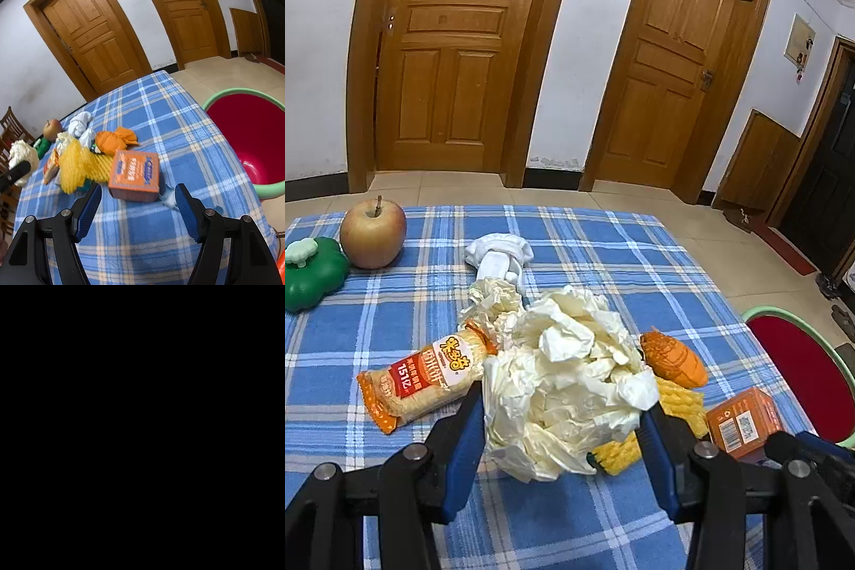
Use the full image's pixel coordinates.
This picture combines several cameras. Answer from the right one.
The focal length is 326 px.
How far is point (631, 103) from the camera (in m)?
1.769
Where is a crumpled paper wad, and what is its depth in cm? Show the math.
Pixel: (569, 374)
Endpoints: (503, 340), (615, 442)
Size in the image = √((615 − 503)² + (442 − 340)²) = 151 px
Real size ≈ 5.0 cm
Depth = focal length × real size / size in the image = 326 × 5.0 / 151 = 10.8 cm
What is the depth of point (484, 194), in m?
1.630
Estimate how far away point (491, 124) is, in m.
1.626
